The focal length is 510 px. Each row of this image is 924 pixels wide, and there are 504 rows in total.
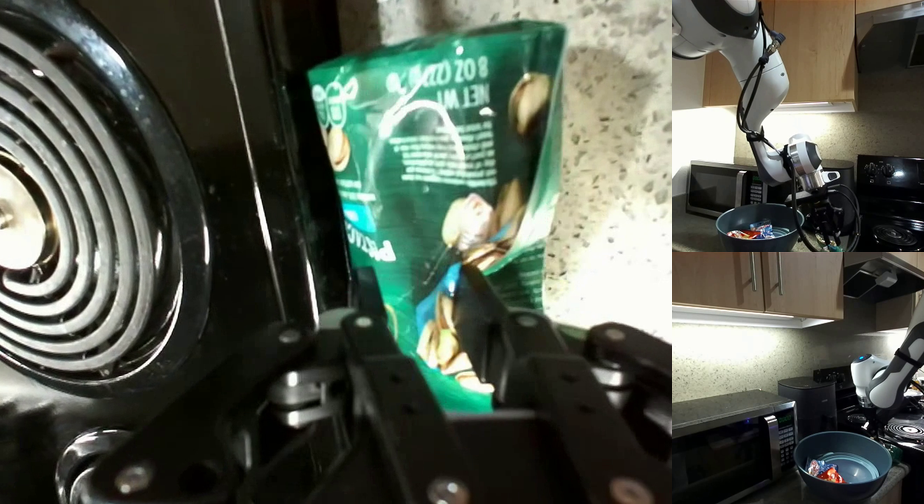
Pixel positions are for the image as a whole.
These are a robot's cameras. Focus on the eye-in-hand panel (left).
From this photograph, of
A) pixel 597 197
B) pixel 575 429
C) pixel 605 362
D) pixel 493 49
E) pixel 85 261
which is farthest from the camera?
pixel 85 261

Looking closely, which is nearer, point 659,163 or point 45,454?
point 659,163

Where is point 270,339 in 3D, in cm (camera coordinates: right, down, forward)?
(-1.5, 2.0, 11.8)

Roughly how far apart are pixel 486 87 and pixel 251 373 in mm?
103

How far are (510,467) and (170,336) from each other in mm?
204

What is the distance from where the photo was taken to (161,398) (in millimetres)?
283

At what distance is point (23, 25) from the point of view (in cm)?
21.0

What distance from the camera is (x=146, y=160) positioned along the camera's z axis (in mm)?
218

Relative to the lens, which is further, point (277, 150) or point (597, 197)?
point (597, 197)

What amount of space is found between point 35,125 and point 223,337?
12.8 centimetres

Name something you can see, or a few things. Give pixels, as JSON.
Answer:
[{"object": "green sachet", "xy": [392, 189]}]

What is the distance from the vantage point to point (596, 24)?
0.19 metres

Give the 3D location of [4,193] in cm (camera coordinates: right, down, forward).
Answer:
(-16.2, -2.9, 24.8)

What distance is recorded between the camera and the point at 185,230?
22.6cm

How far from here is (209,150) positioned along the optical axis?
0.21 m

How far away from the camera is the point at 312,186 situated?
8.21 inches

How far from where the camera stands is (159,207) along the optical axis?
0.23 metres

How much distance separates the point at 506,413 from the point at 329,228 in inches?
5.21
